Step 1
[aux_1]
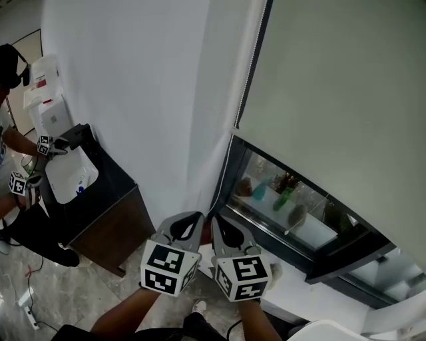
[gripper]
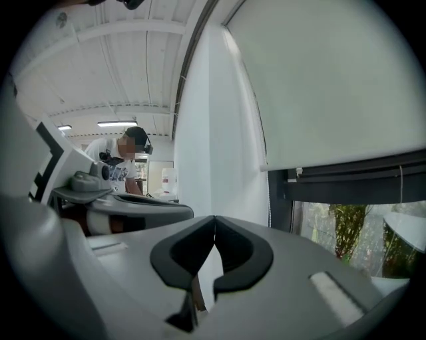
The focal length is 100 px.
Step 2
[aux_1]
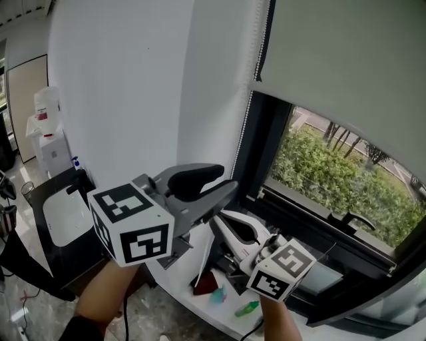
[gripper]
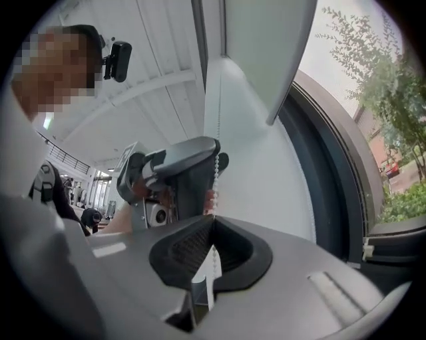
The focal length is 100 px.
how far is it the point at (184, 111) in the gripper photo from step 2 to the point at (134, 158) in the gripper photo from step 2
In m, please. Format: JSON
{"answer_m": 1.928}
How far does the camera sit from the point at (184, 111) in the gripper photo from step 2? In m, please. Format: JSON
{"answer_m": 1.680}
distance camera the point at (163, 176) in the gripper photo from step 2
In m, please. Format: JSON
{"answer_m": 0.114}
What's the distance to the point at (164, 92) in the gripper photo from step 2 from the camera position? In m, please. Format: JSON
{"answer_m": 1.283}
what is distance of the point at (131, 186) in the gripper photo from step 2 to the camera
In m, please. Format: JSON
{"answer_m": 0.104}
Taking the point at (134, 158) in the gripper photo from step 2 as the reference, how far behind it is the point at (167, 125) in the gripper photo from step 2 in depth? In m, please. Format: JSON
{"answer_m": 1.815}
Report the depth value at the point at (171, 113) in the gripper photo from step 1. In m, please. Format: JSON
{"answer_m": 2.239}
